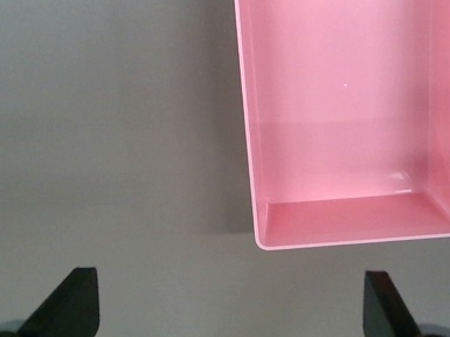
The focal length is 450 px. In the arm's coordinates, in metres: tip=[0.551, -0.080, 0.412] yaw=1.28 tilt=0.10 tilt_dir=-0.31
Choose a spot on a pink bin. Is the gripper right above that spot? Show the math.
Pink bin: at (358, 31)
Going straight down, the gripper lands at: (253, 104)
Gap right in the picture ≈ 0.127 m
Gap up in the picture ≈ 0.077 m
Picture right, in the arm's axes = (cos(yaw), sin(yaw)) = (cos(1.28), sin(1.28)) = (0.287, 0.958)
Picture up, in the arm's axes = (-sin(yaw), cos(yaw)) = (-0.958, 0.287)
Move = gap right * picture right + gap up * picture up = 0.127 * (0.287, 0.958) + 0.077 * (-0.958, 0.287) = (-0.037, 0.144) m
Target = tip + move = (0.551, -0.080) + (-0.037, 0.144) = (0.514, 0.064) m
Distance to move = sqrt((-0.037)^2 + 0.144^2) = 0.149 m
Lined up (within 0.02 m)? 0.149 >= 0.02, so no
